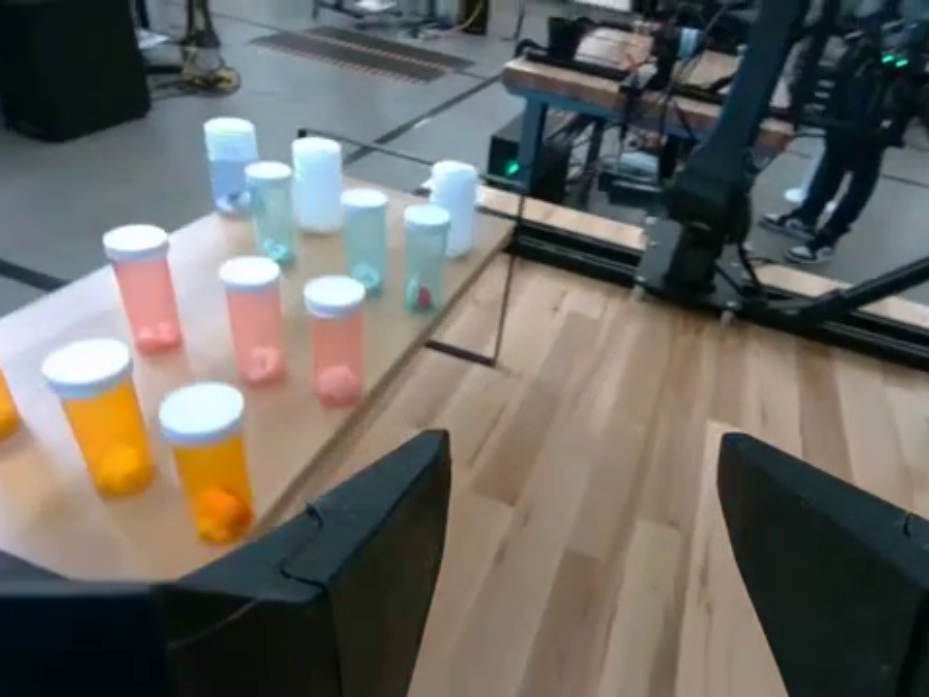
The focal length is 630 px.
Identify whether the white cap at <202, 407> is left or right of the gripper in the image.
[A] left
[B] right
=> A
Identify whether the translucent pink bottle at <331, 291> is left or right of the gripper in the image.
[A] right
[B] left
=> B
How far forward of the tool tip is the white cap at <202, 407>, along the tool axis?
[A] 9.8 centimetres
[B] 25.4 centimetres
[C] 40.7 centimetres
[D] 15.8 centimetres
=> A
Teleop check — nudging the hand 10 centimetres forward, would it still be short of the translucent pink bottle at <331, 291>?
[A] Yes
[B] No
=> A
